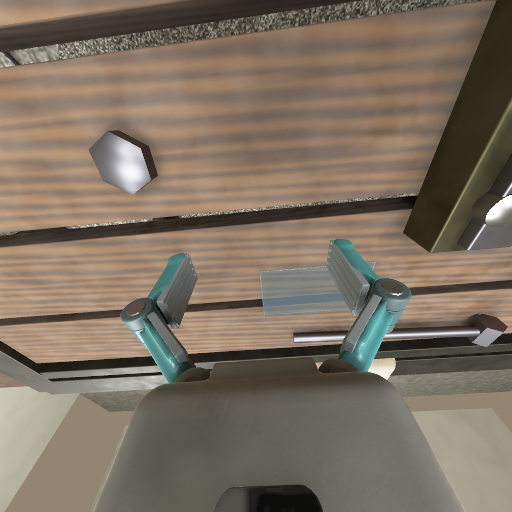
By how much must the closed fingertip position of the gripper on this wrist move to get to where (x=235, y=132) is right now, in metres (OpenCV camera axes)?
(-0.021, -0.114, 0.033)

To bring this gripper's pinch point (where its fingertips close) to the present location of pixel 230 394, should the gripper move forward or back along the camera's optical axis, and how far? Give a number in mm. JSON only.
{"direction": "back", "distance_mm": 88}

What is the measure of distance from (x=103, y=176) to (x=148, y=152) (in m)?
0.05

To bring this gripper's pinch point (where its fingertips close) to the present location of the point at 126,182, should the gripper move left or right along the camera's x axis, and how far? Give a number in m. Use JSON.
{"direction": "left", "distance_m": 0.121}

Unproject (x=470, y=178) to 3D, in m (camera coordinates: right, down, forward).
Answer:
(0.174, -0.063, 0.153)

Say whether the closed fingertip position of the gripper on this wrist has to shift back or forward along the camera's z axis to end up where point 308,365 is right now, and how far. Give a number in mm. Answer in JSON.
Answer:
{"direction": "back", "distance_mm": 80}

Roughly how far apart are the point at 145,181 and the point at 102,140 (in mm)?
41

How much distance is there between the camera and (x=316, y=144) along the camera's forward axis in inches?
6.93

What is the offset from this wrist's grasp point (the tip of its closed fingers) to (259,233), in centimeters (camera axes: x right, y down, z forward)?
(0.2, -3.0, 9.3)

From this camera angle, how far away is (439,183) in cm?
17.8

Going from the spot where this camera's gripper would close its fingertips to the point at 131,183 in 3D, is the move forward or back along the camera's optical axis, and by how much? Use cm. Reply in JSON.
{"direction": "forward", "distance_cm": 3.7}

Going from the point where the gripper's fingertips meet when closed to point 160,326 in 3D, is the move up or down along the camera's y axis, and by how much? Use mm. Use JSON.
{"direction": "down", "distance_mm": 28}

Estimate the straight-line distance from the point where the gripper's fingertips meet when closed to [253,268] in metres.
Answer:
0.13

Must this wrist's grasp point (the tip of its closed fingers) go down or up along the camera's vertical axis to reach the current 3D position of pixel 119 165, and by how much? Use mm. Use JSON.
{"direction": "up", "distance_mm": 81}

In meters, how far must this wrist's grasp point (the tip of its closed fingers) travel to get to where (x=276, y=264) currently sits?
0.12

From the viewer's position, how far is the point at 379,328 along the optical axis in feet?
0.26

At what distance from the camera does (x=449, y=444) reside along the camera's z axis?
2.89 metres

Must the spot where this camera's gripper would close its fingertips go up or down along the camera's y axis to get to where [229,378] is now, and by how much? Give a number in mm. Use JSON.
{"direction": "down", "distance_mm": 33}

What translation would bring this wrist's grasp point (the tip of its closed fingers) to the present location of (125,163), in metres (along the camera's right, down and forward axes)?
(-0.116, -0.083, 0.027)

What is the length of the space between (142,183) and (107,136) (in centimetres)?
4.0
